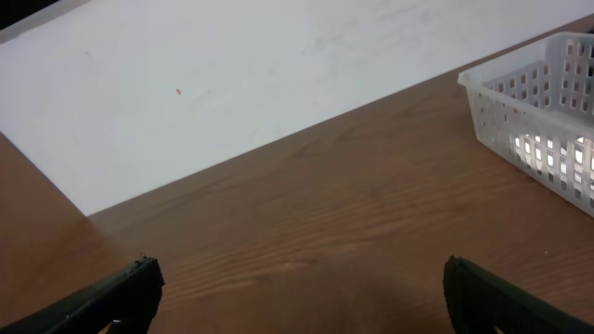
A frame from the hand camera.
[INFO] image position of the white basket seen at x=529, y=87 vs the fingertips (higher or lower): Higher.
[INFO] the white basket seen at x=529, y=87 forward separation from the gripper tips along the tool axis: 29 centimetres.
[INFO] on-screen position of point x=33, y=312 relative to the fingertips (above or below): Below.
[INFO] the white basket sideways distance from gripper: 27 centimetres right.
